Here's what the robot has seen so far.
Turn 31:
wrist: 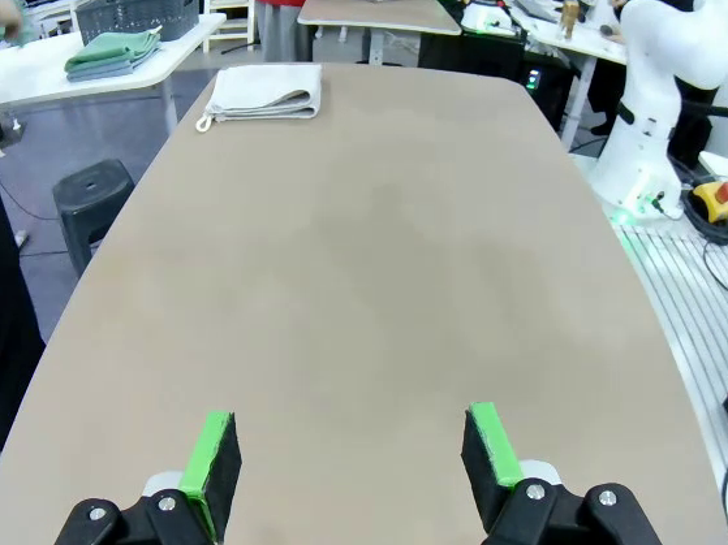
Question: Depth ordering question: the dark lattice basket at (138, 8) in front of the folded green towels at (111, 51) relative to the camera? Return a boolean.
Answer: false

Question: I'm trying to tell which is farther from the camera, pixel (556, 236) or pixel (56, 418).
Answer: pixel (556, 236)

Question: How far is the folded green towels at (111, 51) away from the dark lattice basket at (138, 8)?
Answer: about 235 millimetres

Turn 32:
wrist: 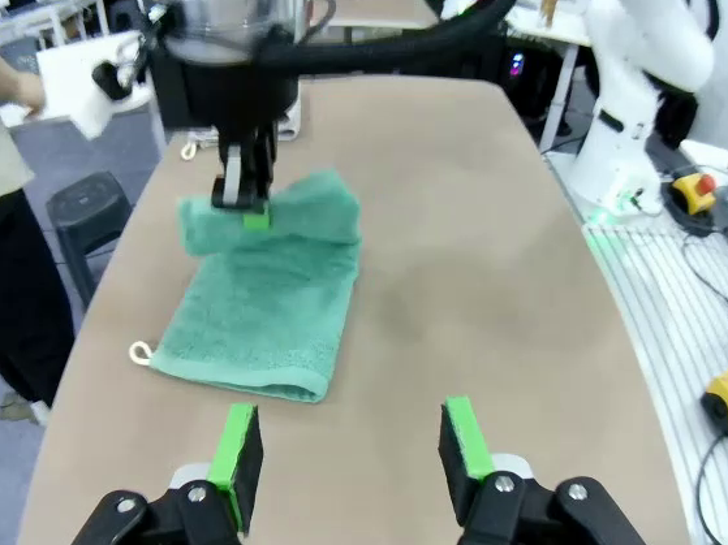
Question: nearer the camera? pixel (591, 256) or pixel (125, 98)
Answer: pixel (125, 98)

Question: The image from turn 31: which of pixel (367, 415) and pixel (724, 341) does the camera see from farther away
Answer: pixel (724, 341)

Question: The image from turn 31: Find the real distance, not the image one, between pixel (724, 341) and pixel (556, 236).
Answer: about 401 millimetres

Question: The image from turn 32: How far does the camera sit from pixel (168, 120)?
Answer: about 287 millimetres

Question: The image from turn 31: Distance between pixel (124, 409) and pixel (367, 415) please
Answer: about 191 millimetres

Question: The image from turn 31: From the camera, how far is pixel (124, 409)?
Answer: about 325 millimetres

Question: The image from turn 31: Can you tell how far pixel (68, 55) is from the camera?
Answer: about 1025 millimetres

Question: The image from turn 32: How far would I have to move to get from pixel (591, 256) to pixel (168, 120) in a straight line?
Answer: about 501 millimetres

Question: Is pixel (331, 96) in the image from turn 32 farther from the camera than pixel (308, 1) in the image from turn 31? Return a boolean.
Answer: false

